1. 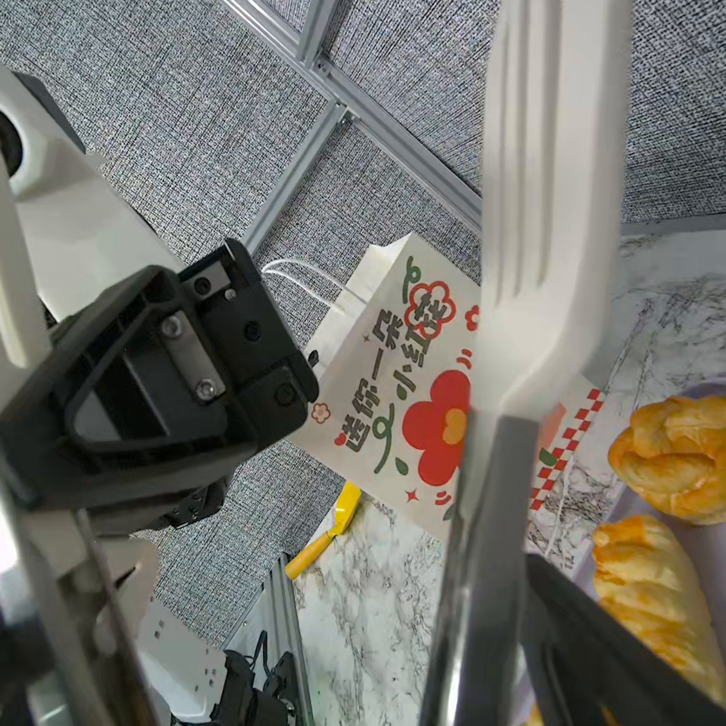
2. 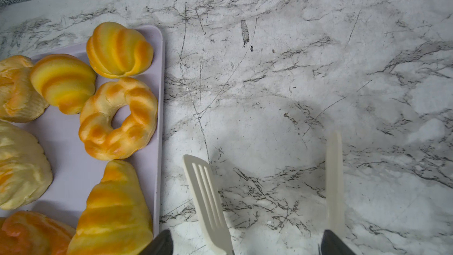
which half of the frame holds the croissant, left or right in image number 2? Left
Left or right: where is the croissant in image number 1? Right
